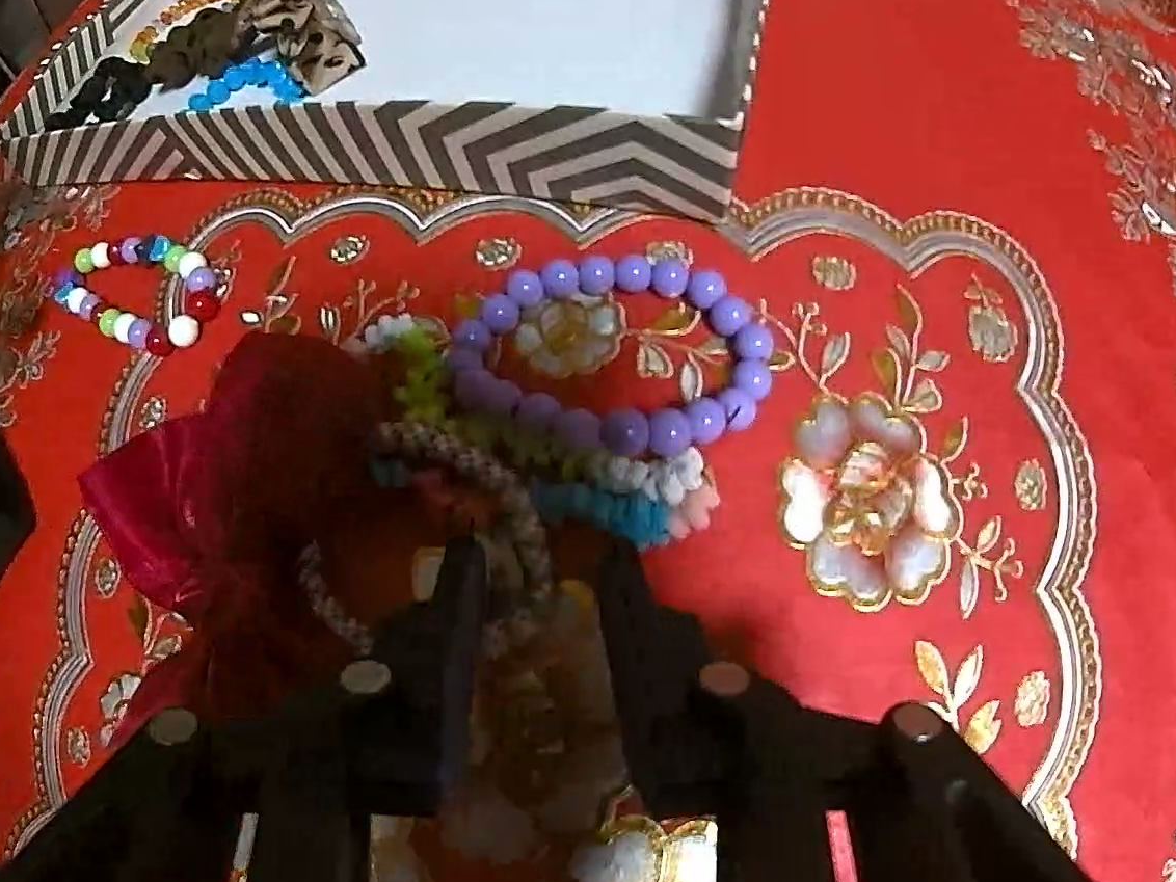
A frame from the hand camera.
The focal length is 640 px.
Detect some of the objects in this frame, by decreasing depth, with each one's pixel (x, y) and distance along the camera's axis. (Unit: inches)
1. multicolored bead bracelet: [271, 74]; 8.5 in
2. multicolored bead bracelet: [68, 289]; 7.5 in
3. purple bead bracelet: [668, 432]; 5.0 in
4. dark red hair scrunchie: [209, 515]; 4.9 in

